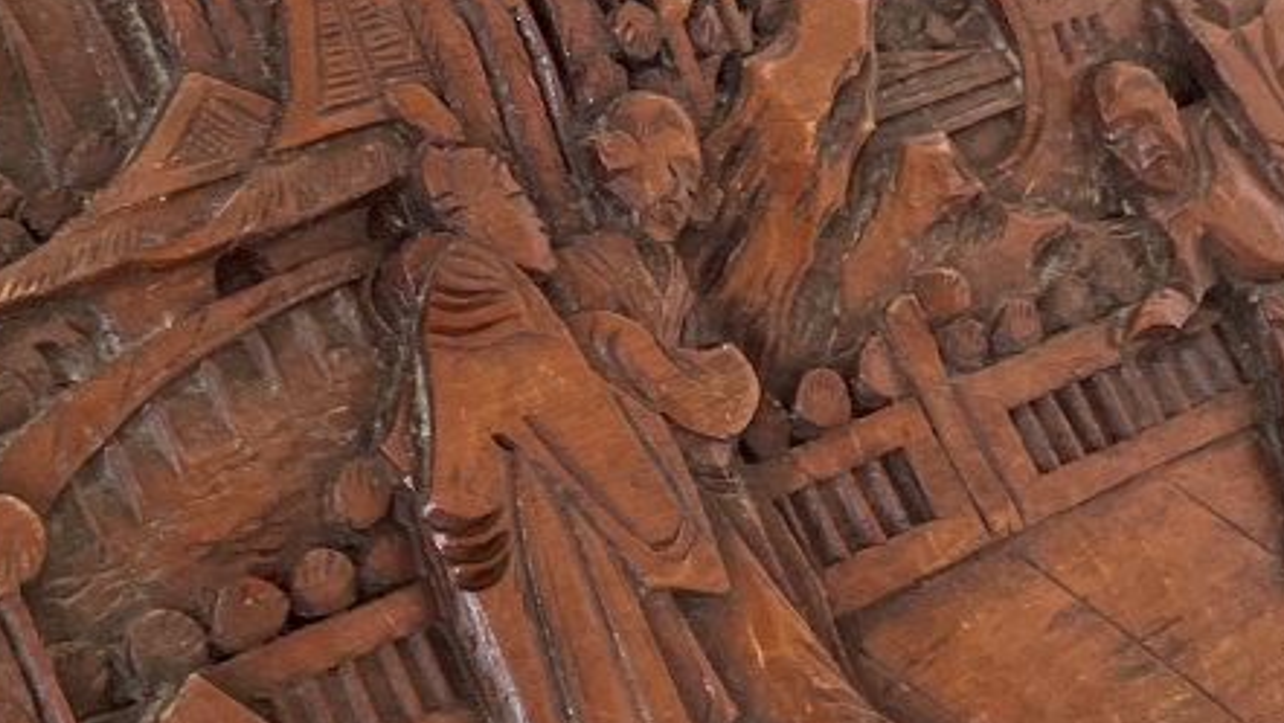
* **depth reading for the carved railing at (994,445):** 26 in
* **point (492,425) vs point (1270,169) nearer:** point (492,425)
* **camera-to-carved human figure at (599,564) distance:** 23 in
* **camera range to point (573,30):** 25 in
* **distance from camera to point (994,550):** 25 in
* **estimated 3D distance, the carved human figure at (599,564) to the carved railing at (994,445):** 4 in
